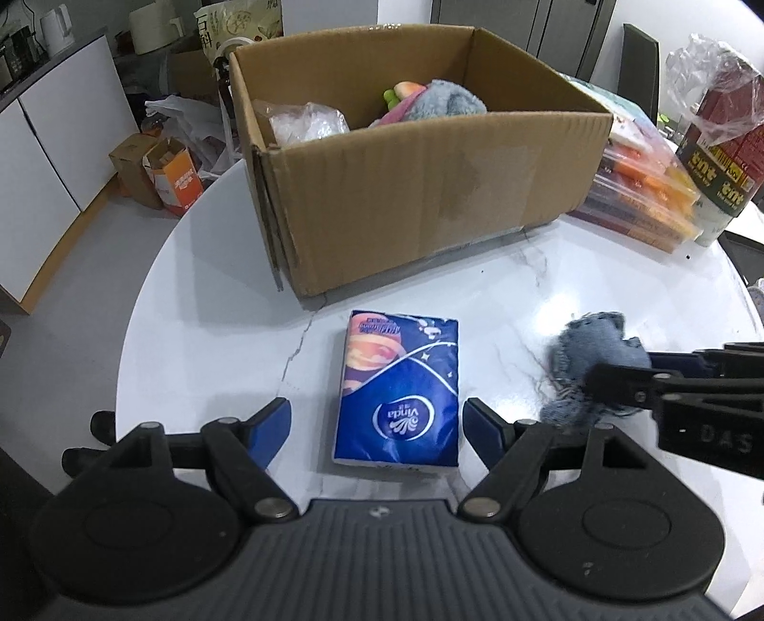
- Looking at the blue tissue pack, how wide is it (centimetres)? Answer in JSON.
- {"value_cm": 5.0}
